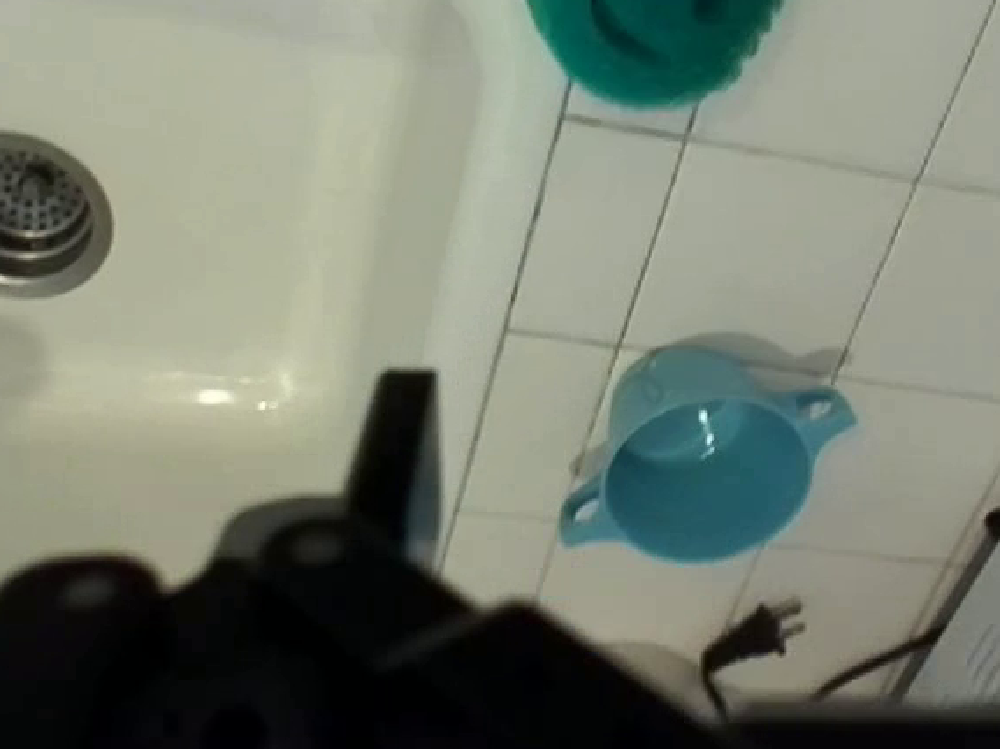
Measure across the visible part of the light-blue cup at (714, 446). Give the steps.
True size ≈ 10.0 cm
Opposite edges: (677, 561), (741, 364)
Apparent size = √((741 - 677)² + (561 - 364)²) = 207 px
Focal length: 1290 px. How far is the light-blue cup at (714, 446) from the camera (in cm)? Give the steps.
Distance = focal length × true size / apparent size = 1290 × 10.0 / 207 = 62.3 cm
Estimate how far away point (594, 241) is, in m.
0.583
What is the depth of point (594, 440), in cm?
64.4
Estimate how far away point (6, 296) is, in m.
0.787
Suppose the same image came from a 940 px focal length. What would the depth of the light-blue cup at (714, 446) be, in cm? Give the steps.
Distance = focal length × true size / apparent size = 940 × 10.0 / 207 = 45.4 cm
